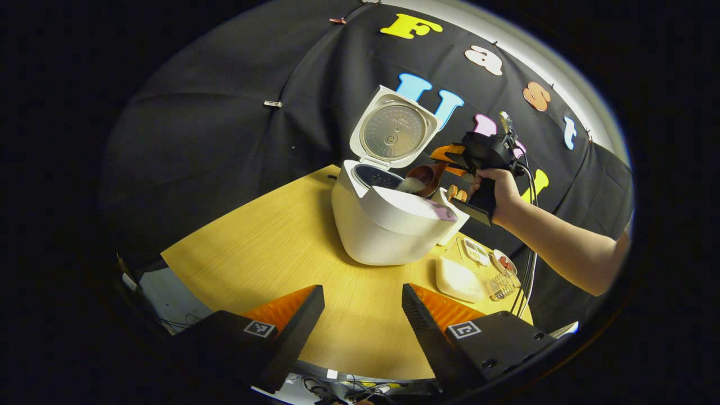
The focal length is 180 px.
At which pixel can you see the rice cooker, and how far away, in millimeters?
[388,225], 288 millimeters

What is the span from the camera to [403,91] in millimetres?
638

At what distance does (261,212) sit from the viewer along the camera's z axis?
15.52 inches

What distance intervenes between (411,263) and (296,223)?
32.3cm

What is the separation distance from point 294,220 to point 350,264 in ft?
0.599

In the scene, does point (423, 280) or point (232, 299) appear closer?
point (232, 299)

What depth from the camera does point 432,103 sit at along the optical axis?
64.3 centimetres

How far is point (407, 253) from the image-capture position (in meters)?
0.362

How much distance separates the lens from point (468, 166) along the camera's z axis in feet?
0.949

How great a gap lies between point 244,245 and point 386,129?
0.473m

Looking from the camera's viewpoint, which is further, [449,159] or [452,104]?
[452,104]

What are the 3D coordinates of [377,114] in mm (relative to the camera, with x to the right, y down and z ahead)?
(43, -275, 415)

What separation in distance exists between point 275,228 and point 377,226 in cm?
23.3

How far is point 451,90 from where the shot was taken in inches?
23.20

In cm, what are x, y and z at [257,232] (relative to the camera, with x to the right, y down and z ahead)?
(-22.2, 6.2, 33.7)

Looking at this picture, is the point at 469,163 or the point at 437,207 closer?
the point at 469,163

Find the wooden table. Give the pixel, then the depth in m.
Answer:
(270, 247), 0.320 m

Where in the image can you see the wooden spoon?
(423, 177)

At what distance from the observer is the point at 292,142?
779mm

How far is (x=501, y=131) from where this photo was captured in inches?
24.14
